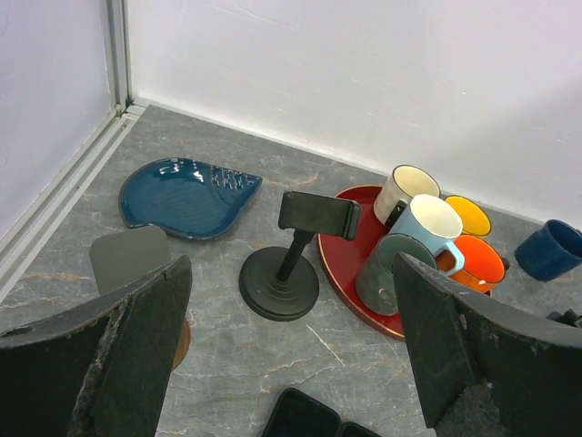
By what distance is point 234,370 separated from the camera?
1.336ft

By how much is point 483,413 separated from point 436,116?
0.679 metres

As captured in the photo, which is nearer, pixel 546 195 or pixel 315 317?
pixel 315 317

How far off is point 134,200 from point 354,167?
426 millimetres

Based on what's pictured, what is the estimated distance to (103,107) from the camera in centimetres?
66.0

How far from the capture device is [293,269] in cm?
50.0

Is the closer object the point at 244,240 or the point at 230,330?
the point at 230,330

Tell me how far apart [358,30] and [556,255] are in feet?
1.688

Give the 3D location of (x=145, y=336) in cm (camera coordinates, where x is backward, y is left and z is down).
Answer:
(-10.5, 4.4, 3.4)

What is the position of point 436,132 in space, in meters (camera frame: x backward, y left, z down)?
(-0.697, -0.276, -0.172)

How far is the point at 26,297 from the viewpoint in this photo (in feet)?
1.295

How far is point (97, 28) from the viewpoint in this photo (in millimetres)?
570

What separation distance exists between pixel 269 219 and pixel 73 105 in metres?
0.362

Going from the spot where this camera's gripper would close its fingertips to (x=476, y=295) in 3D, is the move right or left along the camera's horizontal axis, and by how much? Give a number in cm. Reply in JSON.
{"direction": "right", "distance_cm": 5.2}

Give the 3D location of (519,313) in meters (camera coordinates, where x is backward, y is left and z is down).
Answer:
(-0.086, -0.055, 0.023)

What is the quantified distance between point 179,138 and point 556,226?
0.713m

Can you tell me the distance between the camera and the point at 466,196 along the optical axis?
0.799 metres

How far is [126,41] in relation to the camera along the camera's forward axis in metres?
0.621

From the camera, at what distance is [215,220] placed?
20.61 inches

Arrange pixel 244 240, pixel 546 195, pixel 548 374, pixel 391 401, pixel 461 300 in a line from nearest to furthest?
pixel 548 374 < pixel 461 300 < pixel 391 401 < pixel 244 240 < pixel 546 195

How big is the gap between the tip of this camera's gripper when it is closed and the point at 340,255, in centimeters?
41.8

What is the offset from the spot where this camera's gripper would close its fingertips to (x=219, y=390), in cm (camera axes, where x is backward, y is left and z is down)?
(-24.1, 8.3, 16.9)

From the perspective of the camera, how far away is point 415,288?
12.2 centimetres

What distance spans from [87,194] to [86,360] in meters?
0.504

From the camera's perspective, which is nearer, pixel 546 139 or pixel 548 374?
pixel 548 374

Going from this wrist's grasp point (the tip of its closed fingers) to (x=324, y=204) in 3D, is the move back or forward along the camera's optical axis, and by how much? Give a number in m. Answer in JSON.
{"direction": "forward", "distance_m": 0.185}

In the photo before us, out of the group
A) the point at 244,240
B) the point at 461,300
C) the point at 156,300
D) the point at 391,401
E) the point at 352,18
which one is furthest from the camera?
the point at 352,18
